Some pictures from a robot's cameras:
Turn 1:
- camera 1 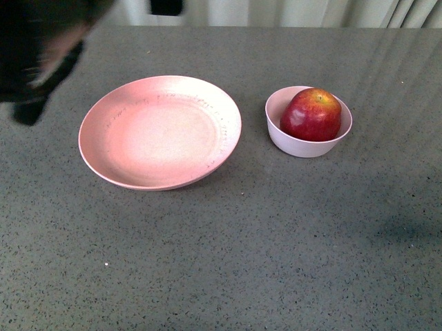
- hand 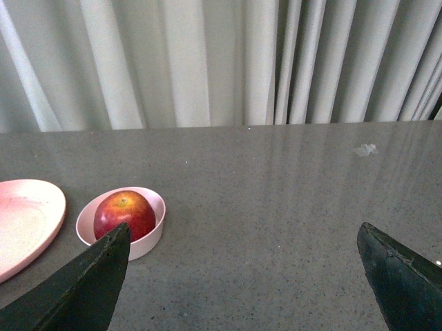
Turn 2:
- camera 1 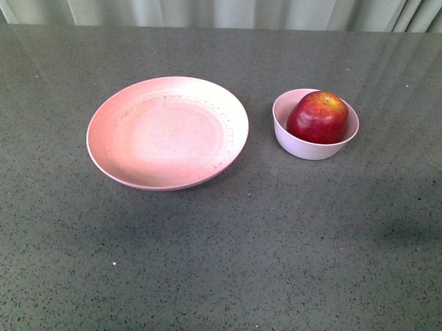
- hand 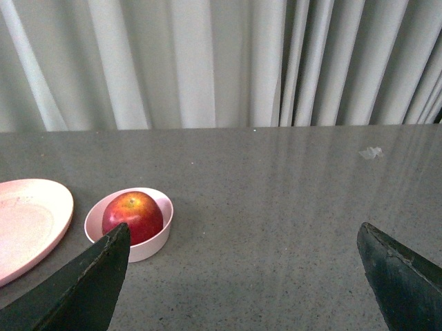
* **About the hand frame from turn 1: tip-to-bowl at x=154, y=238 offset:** Left 98 millimetres / down 196 millimetres / forward 196 millimetres
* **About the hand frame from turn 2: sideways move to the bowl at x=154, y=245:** Left 98 millimetres
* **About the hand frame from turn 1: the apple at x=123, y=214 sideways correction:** Left 130 millimetres
